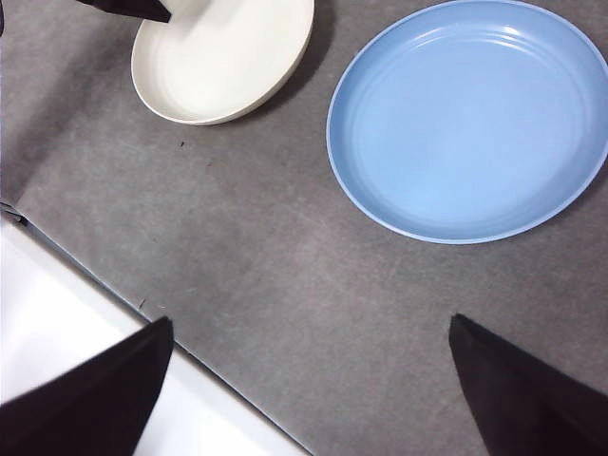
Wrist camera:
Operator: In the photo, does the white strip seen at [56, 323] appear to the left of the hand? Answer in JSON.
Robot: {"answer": true}
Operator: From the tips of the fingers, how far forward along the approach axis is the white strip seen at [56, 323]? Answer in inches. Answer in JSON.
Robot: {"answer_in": 9.6}
